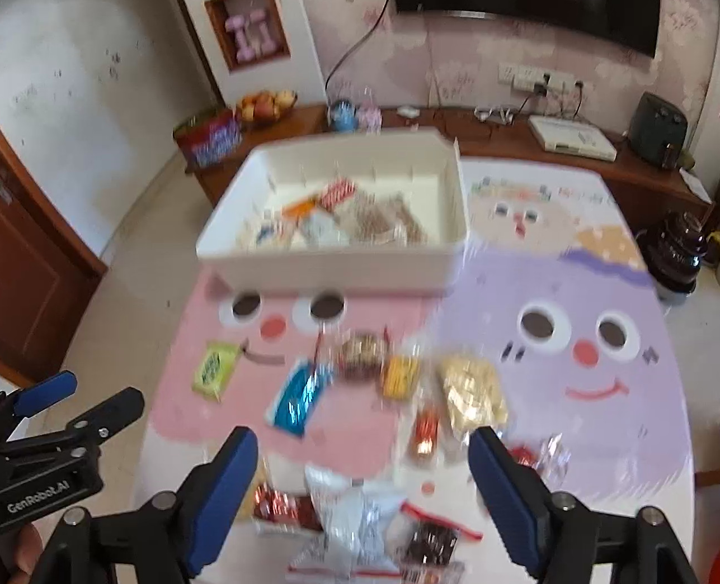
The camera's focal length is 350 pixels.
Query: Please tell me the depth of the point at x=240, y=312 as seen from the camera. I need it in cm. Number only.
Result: 41.5
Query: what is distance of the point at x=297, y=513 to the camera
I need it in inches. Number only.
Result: 9.8
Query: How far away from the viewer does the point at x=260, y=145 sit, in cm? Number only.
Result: 109.2
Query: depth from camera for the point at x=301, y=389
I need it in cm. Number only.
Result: 31.9
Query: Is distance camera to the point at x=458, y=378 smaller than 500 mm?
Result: Yes.
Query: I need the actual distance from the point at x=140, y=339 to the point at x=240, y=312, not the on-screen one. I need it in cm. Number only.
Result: 121.7
